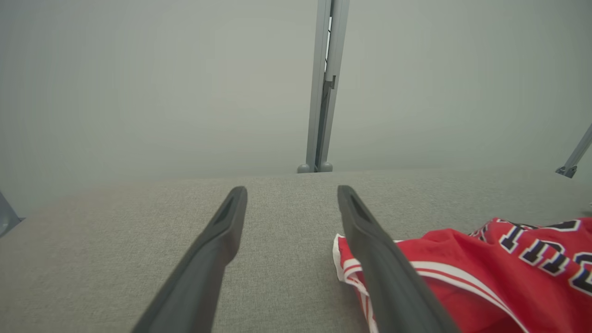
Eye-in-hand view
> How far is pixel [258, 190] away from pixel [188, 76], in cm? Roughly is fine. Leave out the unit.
39
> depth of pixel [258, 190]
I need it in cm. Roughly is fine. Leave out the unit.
36
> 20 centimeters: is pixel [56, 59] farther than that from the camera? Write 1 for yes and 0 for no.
1
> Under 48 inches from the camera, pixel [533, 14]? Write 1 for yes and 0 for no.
1
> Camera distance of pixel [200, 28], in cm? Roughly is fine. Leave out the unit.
50
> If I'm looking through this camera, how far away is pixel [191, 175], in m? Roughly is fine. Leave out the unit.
0.69
